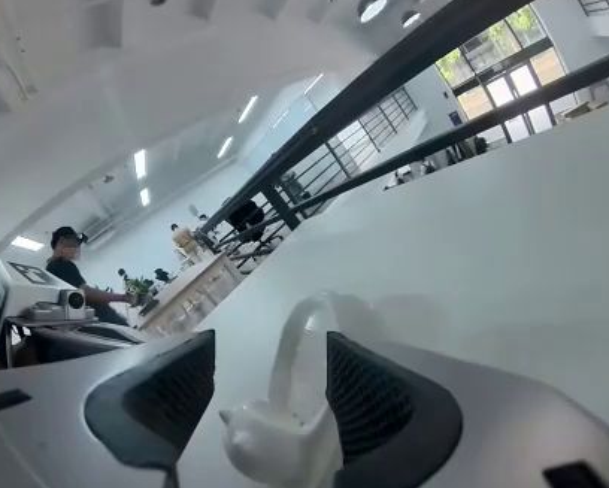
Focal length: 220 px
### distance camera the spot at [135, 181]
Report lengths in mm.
4014 mm

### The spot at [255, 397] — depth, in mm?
235 mm

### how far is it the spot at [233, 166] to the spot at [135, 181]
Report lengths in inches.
96 in

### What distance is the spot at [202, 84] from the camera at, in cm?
242 cm

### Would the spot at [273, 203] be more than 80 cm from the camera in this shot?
yes

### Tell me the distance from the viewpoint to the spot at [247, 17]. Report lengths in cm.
281 cm

